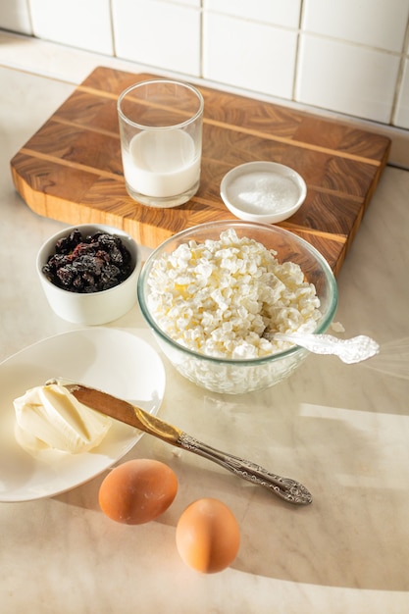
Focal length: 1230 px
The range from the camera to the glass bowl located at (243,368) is 95.4 cm.
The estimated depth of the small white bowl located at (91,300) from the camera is 104.3 cm.
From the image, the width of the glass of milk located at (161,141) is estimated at 7.3 cm.
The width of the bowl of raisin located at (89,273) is 8.8 cm.
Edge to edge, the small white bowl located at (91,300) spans 8.8 cm.
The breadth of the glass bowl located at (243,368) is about 14.7 cm.
